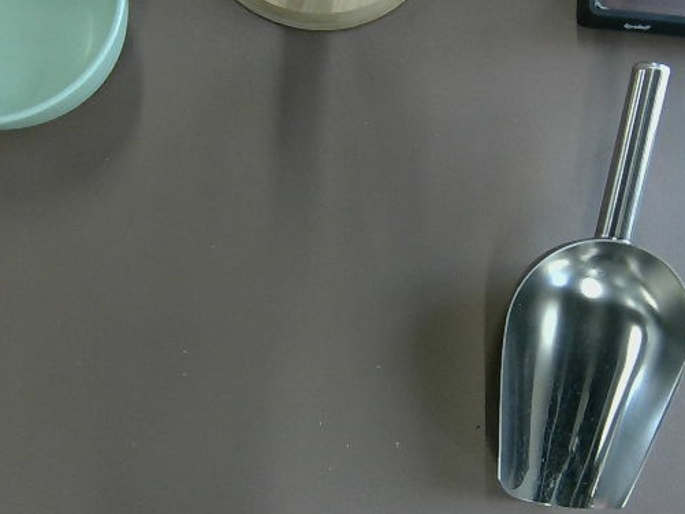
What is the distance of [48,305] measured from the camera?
34.9cm

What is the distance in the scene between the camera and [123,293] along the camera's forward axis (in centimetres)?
35.1

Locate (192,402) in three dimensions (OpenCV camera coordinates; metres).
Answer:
(-0.081, 0.078, 0.348)

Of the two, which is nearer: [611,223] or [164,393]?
[611,223]

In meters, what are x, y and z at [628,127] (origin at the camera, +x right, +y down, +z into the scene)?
(0.148, -0.067, 0.319)

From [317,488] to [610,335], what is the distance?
6.98 inches

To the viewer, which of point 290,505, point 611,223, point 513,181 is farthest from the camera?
point 513,181

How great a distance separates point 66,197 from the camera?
355 mm

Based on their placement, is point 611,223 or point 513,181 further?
point 513,181

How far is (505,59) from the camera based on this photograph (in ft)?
1.226

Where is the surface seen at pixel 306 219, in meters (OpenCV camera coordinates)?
(-0.020, -0.021, 0.360)

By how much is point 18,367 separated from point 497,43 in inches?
12.86

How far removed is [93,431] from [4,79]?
0.197 metres

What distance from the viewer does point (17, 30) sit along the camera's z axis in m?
0.352

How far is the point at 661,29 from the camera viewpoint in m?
0.373

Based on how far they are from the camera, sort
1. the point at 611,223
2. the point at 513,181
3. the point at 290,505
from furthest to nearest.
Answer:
1. the point at 513,181
2. the point at 290,505
3. the point at 611,223

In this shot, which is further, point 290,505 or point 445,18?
point 445,18

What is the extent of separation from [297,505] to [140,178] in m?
0.199

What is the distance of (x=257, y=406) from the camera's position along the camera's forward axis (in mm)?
349

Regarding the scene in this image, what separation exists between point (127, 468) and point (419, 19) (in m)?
0.302

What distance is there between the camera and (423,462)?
0.350 metres

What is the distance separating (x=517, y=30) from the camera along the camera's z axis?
0.376m

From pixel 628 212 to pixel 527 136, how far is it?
79mm
